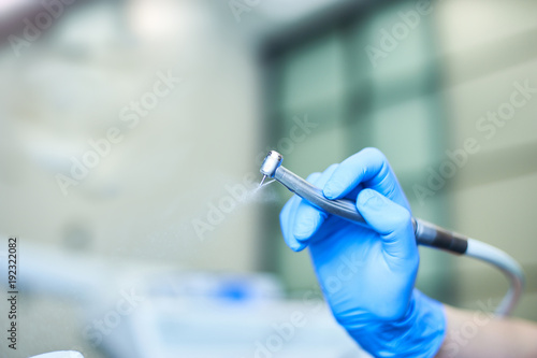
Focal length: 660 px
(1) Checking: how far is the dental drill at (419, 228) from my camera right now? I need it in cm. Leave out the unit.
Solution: 45.8
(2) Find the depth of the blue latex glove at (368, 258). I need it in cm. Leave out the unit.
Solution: 46.8
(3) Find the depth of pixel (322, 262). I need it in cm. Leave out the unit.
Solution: 48.8
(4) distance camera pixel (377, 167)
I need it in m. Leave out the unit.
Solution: 0.457
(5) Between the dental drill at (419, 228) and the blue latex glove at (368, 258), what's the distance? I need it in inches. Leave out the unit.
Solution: 1.6
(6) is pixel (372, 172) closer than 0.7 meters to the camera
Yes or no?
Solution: Yes.
